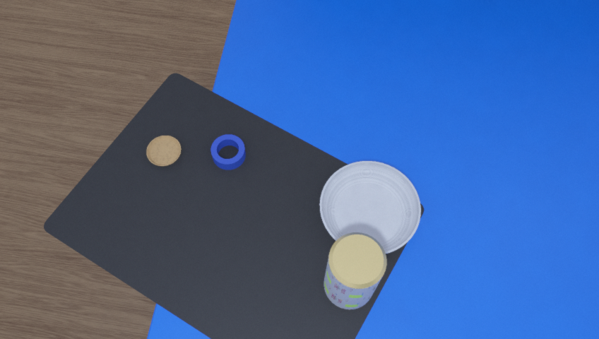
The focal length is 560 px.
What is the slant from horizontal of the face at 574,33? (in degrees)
0°
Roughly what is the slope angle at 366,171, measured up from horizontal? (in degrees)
51°
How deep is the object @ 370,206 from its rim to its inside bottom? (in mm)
26 mm
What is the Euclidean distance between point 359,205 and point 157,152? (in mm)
304 mm
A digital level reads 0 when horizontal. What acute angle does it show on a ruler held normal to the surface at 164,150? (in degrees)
90°
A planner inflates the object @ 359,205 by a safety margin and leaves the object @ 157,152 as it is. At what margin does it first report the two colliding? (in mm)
216 mm
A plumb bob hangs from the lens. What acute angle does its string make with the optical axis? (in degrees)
25°
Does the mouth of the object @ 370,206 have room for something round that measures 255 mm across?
no
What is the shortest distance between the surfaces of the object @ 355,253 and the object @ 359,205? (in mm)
4 mm
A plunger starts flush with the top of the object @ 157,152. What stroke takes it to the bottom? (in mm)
6 mm
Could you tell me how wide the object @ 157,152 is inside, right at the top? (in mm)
48 mm
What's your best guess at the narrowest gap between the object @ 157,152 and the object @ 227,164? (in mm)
45 mm
